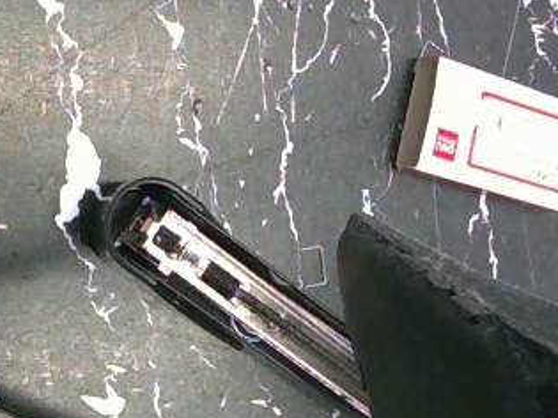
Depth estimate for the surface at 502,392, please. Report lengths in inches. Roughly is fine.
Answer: 4 inches.
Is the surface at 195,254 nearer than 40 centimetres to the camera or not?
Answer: yes
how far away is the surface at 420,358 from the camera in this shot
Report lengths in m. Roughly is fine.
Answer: 0.12 metres from the camera.
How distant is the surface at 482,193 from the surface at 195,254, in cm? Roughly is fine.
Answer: Somewhere around 13 centimetres.
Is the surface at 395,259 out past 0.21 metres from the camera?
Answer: no
